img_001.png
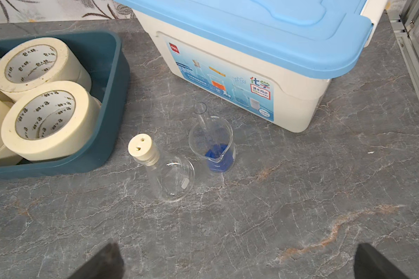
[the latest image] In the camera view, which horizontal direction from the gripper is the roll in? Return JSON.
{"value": "left"}
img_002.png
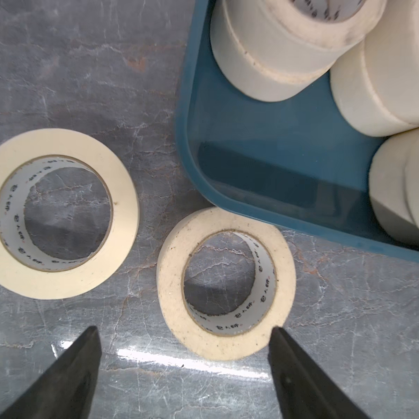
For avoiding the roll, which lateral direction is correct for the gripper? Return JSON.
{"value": "right"}
